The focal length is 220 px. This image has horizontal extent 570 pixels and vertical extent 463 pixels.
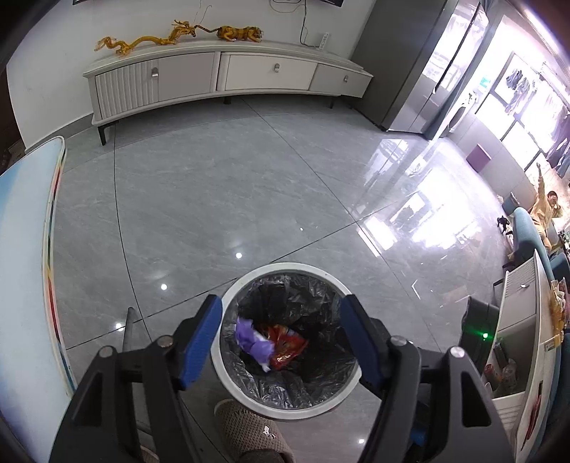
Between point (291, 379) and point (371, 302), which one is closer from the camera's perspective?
point (291, 379)

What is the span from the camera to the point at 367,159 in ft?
3.673

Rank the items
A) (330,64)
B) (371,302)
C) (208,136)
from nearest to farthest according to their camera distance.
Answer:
1. (371,302)
2. (208,136)
3. (330,64)

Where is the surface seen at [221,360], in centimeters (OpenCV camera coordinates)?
(-8.2, 16.2, 25.5)

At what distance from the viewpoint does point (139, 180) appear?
672 mm

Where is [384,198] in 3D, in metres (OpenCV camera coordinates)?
(0.500, -0.204, 0.967)

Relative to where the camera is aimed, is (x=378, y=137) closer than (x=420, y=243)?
No

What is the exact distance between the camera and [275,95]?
1.279 meters

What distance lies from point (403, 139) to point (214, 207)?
1.697m

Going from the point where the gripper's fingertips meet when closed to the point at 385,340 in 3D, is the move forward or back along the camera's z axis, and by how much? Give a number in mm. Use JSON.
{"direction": "back", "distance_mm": 54}

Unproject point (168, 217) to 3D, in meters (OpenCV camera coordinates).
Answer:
(-0.363, -0.074, 0.630)

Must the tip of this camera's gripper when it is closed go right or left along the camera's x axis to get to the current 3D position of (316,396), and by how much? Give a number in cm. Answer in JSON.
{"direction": "right", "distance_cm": 5.3}

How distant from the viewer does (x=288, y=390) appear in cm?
27.8

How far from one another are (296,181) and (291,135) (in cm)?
35.6

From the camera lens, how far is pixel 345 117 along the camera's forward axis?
1374 mm

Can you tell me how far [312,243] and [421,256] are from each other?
537 millimetres

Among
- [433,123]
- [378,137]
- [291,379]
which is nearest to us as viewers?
[291,379]

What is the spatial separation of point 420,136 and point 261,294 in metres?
2.453

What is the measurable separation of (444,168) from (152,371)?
2.312 m

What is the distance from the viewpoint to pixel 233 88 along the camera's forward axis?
921mm

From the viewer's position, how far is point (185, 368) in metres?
0.064

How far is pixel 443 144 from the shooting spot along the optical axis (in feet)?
6.853

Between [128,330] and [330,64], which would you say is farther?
[330,64]

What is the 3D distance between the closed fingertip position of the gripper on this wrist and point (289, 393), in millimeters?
243

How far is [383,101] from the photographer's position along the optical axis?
50.99 inches

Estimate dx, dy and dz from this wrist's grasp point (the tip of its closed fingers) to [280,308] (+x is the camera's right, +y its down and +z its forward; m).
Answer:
(-0.003, 0.084, 0.241)

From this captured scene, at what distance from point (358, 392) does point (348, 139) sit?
1.275m
